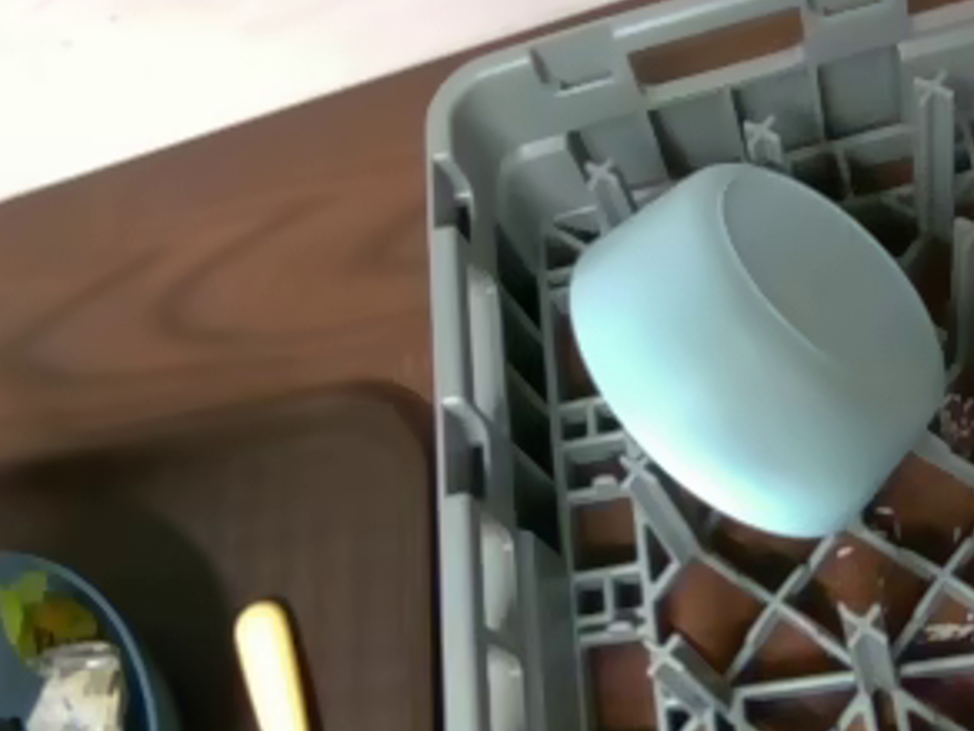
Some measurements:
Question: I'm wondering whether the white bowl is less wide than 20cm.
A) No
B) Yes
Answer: B) Yes

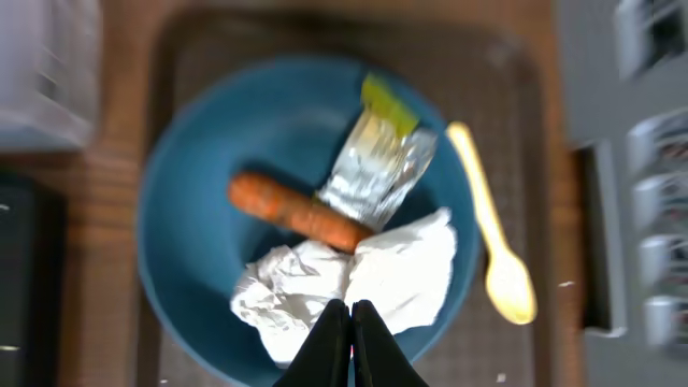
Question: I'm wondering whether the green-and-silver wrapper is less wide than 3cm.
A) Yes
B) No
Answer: B) No

